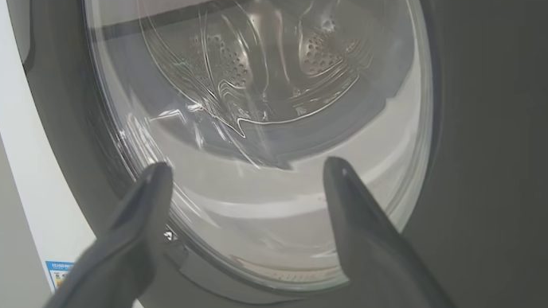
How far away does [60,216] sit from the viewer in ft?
1.591

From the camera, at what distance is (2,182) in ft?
2.883

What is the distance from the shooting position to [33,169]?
0.447 meters

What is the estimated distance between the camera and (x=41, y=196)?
468 millimetres

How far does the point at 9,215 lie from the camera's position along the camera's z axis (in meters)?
0.792

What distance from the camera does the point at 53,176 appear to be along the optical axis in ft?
1.478

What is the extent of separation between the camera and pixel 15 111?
1.339 feet
